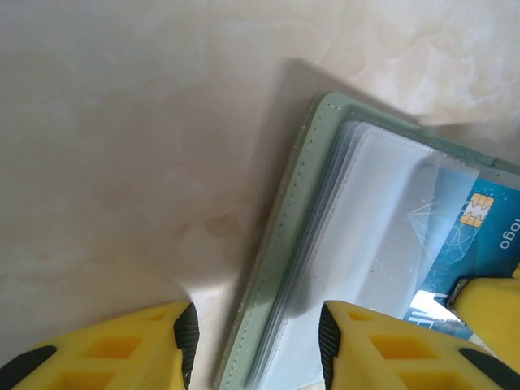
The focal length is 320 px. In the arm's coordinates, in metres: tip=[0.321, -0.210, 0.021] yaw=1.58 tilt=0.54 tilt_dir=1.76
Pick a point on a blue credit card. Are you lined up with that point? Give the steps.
Blue credit card: pixel (481, 247)
Spot straight below the gripper: (244, 299)
Offset right in the image ~ 0.081 m
Offset up in the image ~ 0.009 m
Image right, in the arm's axes = (cos(yaw), sin(yaw)) = (cos(1.58), sin(1.58)) = (-0.009, 1.000)
Image up, in the arm's axes = (-sin(yaw), cos(yaw)) = (-1.000, -0.009)
Move = offset right * image right + offset up * image up = 0.081 * (-0.009, 1.000) + 0.009 * (-1.000, -0.009) = (-0.010, 0.081) m
Target = tip + move = (0.321, -0.210) + (-0.010, 0.081) = (0.311, -0.129) m
Distance to move = sqrt((-0.010)**2 + 0.081**2) = 0.082 m
Lined up (within 0.02 m)? 0.082 >= 0.02, so no
